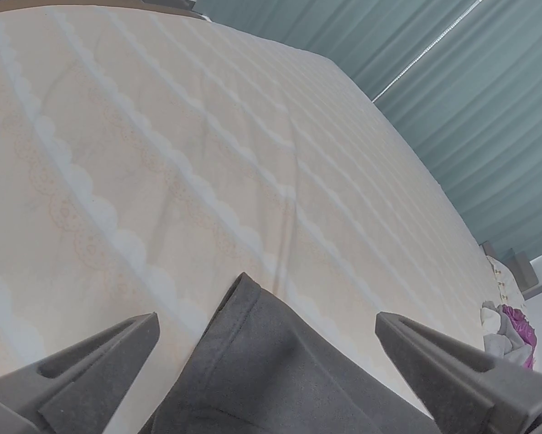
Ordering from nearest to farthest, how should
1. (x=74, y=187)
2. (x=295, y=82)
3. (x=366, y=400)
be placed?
1. (x=74, y=187)
2. (x=366, y=400)
3. (x=295, y=82)

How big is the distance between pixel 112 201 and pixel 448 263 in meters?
0.683

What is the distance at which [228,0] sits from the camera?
4.777 ft

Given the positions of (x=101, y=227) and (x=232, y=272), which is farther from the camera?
(x=232, y=272)

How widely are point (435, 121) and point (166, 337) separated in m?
1.667

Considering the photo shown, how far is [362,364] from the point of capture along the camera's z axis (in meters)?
0.194

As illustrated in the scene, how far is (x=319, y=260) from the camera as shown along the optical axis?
0.752 ft

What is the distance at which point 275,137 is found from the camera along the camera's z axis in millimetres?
298

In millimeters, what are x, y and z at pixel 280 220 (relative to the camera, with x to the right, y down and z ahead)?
(9, 3, 223)

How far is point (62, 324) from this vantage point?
0.292 feet

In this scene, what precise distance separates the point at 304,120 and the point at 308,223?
0.740 feet

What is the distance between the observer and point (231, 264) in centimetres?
17.0

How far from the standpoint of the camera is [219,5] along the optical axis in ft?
4.946

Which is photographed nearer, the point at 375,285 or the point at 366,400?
the point at 366,400

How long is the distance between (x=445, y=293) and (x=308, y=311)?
1.314ft

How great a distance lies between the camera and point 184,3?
155.1cm

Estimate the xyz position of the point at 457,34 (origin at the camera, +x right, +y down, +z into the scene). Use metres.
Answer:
(1.102, -1.045, 0.911)

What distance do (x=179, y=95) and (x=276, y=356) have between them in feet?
0.863

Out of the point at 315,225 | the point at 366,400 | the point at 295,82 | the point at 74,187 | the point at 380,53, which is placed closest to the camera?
the point at 74,187

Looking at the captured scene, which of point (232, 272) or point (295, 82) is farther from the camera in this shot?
point (295, 82)

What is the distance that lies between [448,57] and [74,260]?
1752mm

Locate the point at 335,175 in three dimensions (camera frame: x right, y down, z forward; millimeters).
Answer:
(97, -63, 345)

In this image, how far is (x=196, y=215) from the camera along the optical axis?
6.77 inches
